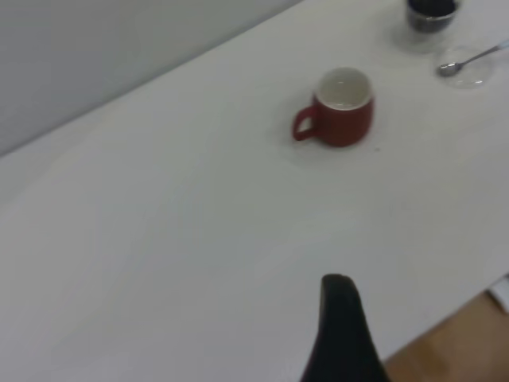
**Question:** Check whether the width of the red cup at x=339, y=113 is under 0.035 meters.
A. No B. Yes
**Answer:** A

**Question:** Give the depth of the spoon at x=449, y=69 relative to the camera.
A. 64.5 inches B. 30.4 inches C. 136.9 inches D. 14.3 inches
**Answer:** B

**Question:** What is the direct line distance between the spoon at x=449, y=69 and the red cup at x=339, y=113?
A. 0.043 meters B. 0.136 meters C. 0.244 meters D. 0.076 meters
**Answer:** C

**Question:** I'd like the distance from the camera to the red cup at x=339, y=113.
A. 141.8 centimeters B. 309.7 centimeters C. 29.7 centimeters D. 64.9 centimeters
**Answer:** D

